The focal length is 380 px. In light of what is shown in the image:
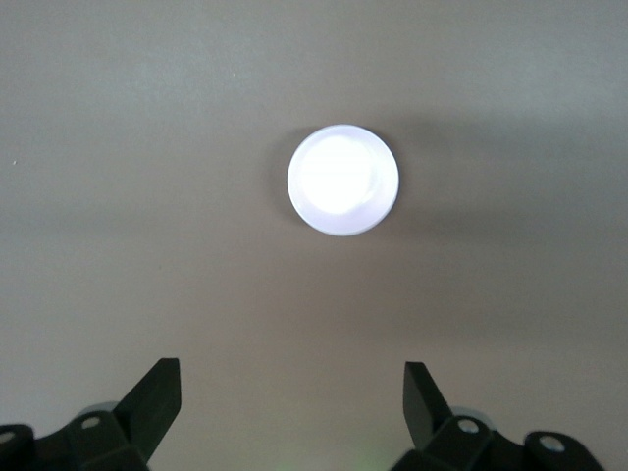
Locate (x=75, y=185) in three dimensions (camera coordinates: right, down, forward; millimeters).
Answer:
(-294, -65, 458)

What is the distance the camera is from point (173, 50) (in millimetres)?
408

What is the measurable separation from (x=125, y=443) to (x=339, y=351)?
45.7cm

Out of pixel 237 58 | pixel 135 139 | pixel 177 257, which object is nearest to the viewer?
pixel 237 58

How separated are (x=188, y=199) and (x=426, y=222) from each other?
0.29m

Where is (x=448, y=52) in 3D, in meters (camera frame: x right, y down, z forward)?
(0.142, -0.201, 0.406)

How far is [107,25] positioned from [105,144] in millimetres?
127

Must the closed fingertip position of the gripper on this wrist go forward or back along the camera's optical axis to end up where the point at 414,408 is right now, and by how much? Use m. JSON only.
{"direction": "back", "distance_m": 0.029}

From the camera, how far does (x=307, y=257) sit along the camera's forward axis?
485 millimetres

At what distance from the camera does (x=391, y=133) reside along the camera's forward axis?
1.430ft

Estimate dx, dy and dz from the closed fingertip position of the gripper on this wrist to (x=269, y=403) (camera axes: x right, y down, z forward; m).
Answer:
(-0.060, 0.180, 0.396)

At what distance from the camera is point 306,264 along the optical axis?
1.601 ft

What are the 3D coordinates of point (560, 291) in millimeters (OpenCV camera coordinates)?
(320, 68, 495)

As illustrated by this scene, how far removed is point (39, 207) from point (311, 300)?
1.179ft

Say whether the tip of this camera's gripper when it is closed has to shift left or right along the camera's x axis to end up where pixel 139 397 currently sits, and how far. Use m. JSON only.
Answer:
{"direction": "left", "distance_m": 0.046}

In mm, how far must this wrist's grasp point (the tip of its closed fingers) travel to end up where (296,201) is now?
284

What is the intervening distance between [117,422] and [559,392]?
623 millimetres

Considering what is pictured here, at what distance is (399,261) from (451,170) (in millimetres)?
128

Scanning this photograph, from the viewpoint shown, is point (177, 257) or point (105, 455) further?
point (177, 257)

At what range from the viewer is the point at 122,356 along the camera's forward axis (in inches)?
21.15

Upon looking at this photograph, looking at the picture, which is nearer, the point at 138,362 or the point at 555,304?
the point at 555,304

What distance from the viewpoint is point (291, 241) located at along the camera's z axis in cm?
47.9

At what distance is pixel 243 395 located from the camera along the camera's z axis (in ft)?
1.82

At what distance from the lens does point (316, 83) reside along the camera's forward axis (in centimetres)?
41.8

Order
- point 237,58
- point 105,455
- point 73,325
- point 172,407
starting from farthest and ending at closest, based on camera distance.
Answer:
point 73,325
point 237,58
point 172,407
point 105,455

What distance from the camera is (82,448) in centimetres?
9.3

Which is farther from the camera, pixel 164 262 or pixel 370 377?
pixel 370 377
